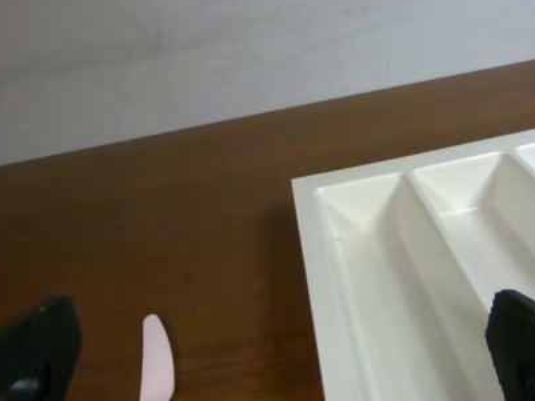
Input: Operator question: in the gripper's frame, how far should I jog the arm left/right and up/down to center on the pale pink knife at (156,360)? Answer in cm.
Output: It's 8.8 cm to the left and 17.7 cm down in the gripper's frame.
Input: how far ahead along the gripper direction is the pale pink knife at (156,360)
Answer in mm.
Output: Around 132 mm to go.
